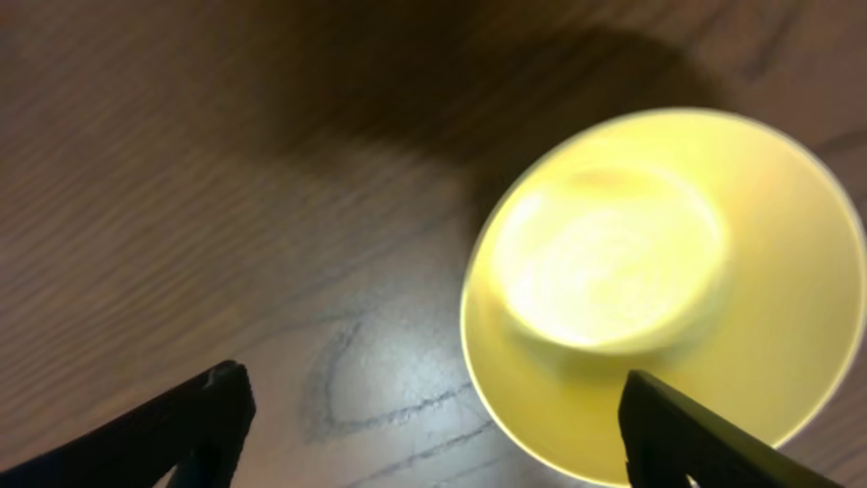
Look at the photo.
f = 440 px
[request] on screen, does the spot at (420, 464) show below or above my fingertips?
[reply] below
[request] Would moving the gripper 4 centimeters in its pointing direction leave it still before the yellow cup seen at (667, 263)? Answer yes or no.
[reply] yes
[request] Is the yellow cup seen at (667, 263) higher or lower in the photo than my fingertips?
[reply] higher
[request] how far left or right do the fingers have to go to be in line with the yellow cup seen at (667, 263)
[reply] right 9.1 centimeters
